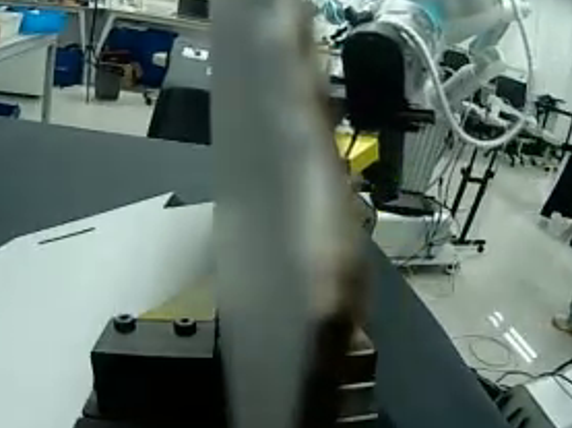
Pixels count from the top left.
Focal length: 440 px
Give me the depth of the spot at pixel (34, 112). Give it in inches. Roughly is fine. 109 in
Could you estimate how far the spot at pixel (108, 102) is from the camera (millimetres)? 3399 mm
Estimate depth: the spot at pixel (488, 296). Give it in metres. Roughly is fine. 1.94 m
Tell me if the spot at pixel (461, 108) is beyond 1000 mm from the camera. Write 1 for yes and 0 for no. 1
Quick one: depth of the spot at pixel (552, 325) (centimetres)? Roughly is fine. 178 cm
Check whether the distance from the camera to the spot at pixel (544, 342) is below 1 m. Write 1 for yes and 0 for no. 0
